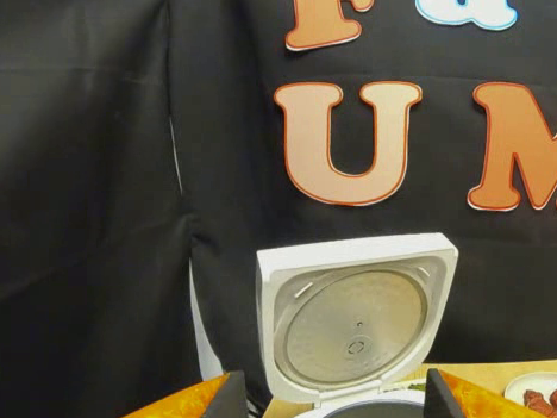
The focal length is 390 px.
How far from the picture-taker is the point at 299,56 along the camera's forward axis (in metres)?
0.833

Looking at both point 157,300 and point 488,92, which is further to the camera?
point 157,300

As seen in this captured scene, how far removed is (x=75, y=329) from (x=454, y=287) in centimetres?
83.7

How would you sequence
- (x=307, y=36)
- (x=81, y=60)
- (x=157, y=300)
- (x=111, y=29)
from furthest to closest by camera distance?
1. (x=157, y=300)
2. (x=307, y=36)
3. (x=111, y=29)
4. (x=81, y=60)

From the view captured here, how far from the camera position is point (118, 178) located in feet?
2.578

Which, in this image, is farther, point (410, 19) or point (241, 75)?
point (241, 75)

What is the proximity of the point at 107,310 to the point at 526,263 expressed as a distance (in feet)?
3.095

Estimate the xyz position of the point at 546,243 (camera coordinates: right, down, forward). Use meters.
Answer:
(0.606, 0.086, 0.706)

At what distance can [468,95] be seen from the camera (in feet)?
2.346

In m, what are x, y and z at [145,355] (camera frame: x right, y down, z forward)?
(-0.334, 0.393, 0.823)

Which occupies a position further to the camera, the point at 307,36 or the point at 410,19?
the point at 307,36

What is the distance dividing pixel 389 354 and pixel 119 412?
652mm

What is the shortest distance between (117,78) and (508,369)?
3.784 feet

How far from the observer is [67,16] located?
0.586 meters

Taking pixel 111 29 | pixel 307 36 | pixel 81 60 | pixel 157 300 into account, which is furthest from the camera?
pixel 157 300

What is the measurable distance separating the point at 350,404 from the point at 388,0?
2.993 feet

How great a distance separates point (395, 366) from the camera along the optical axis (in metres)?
0.467

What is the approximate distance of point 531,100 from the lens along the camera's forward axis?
0.659m

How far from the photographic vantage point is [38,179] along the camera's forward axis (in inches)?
23.00

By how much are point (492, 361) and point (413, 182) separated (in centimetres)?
57.5

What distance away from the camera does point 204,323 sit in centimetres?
106.1

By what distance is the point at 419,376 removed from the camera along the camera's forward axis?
2.285ft

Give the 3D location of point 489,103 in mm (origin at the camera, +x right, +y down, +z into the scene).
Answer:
(444, -266, 696)
